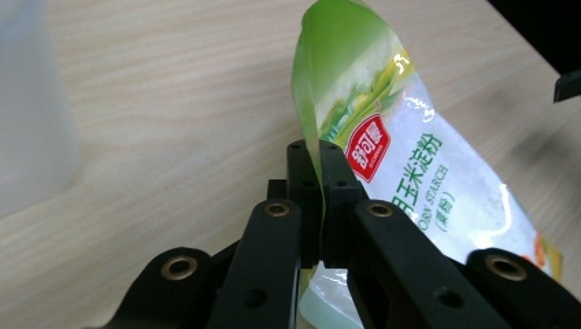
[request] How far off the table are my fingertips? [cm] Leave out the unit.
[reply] 6.2
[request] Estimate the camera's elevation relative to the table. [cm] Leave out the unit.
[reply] 15.1
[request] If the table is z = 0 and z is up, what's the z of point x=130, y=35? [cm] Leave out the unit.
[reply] 0.0
